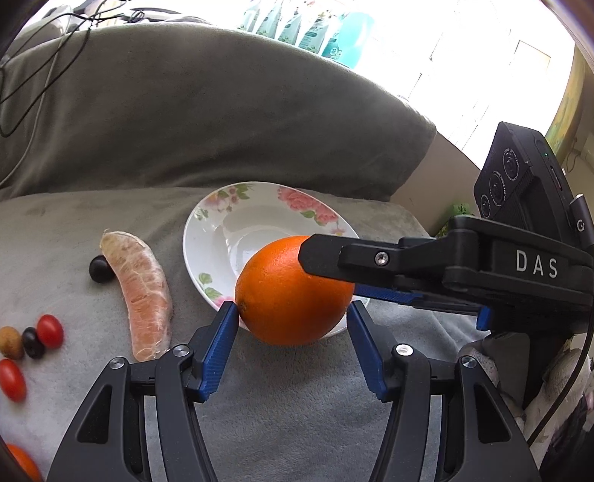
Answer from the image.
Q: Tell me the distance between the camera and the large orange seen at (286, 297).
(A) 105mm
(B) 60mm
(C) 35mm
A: A
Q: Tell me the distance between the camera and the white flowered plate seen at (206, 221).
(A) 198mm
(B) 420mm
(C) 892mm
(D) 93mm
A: A
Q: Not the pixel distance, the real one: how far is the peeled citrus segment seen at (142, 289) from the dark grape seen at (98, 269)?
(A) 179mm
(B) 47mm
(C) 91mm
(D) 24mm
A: B
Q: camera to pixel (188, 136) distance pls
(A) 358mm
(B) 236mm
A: B
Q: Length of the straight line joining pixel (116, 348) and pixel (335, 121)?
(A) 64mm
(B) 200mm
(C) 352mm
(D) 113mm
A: C
